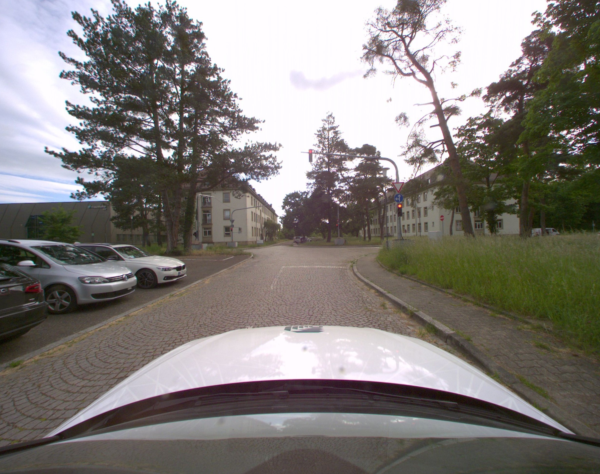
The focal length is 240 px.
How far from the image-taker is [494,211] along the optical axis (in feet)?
79.9

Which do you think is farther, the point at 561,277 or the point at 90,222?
the point at 90,222

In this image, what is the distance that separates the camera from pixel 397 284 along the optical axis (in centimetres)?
695

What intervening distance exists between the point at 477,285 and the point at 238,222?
47062mm

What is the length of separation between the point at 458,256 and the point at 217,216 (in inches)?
1876

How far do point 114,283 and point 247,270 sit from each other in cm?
633

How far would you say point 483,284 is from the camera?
16.4ft

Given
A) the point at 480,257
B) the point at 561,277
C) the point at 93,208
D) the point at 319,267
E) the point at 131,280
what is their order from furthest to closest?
the point at 93,208 > the point at 319,267 > the point at 131,280 > the point at 480,257 > the point at 561,277

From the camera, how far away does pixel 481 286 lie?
491cm

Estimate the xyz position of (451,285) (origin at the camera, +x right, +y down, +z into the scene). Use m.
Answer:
(3.65, 1.15, 5.69)

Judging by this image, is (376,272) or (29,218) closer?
(376,272)

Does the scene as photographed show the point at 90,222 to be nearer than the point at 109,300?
No

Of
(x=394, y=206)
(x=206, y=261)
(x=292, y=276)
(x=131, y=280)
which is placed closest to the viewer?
(x=131, y=280)

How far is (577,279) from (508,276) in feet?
2.75

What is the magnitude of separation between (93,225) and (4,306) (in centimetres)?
6006

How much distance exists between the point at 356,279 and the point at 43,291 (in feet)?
25.6

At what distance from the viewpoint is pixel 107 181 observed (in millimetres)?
17395

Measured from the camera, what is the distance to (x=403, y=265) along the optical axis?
29.1ft

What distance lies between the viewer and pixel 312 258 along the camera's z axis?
17417 mm

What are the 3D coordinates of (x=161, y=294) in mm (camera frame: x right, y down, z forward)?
(-4158, 1711, 7064)

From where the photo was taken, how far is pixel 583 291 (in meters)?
3.54

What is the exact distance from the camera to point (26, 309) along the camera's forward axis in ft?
11.2

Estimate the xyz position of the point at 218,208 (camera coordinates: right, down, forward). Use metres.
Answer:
(-16.89, -5.84, 48.79)
